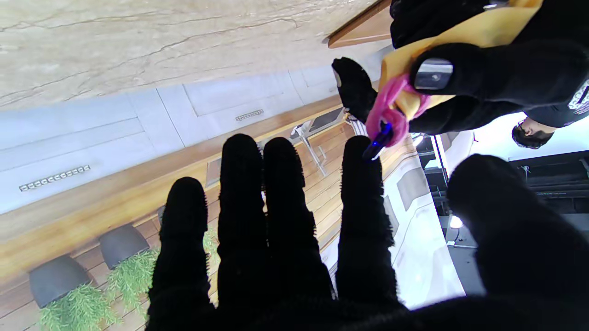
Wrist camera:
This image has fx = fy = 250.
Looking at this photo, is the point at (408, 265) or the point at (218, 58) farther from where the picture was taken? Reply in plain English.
The point at (408, 265) sits farther back.
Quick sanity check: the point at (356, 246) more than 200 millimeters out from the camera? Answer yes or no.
No.
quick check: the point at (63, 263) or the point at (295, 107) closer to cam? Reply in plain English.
It looks like the point at (63, 263) is nearer.
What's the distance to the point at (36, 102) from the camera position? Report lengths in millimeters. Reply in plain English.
317 millimeters.
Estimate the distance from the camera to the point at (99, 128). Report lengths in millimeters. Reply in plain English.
Roughly 388 millimeters from the viewpoint.
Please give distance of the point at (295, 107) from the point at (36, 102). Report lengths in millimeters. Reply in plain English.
Straight line: 502 millimeters.
